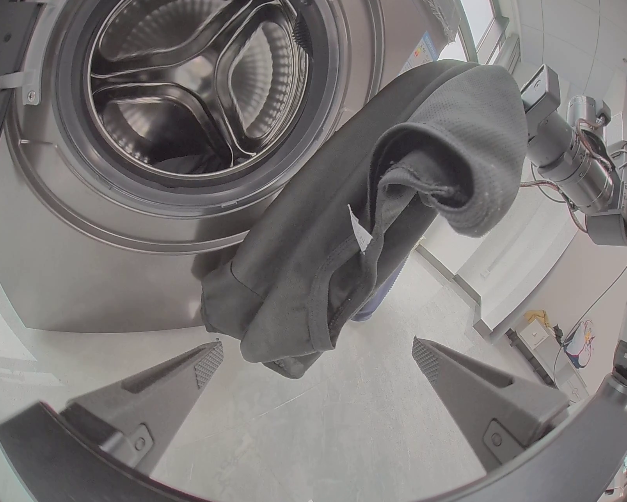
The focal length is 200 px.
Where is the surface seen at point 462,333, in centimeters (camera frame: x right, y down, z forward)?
(102.7, 58.4, 115.1)

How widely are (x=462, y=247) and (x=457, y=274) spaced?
1.545ft

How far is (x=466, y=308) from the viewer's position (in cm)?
162.9

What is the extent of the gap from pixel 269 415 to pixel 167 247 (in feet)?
1.186

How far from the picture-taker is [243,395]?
0.341 meters

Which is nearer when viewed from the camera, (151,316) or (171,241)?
(171,241)

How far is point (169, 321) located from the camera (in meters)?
0.348

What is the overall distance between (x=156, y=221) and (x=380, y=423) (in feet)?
2.119

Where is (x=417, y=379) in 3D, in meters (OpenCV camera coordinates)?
(0.376, 0.472, 0.617)

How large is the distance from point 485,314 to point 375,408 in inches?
59.50

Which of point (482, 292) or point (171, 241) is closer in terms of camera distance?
point (171, 241)

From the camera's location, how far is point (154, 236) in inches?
9.12

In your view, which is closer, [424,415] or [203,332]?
[203,332]

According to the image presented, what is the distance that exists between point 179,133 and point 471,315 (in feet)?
7.559

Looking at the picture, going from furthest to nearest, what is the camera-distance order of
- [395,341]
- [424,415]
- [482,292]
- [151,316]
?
[482,292] → [395,341] → [424,415] → [151,316]

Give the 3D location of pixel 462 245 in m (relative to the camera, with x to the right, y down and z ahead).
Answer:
(1.575, -0.046, 1.843)

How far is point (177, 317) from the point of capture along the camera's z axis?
1.155ft

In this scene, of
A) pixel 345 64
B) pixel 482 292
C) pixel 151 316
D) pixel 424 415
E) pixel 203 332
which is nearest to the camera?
pixel 345 64

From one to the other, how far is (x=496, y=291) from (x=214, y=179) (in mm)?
2569

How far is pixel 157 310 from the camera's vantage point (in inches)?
12.26

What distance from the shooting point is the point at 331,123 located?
0.255m

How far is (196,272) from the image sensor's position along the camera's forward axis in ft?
1.006

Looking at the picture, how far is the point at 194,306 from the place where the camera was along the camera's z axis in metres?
0.359
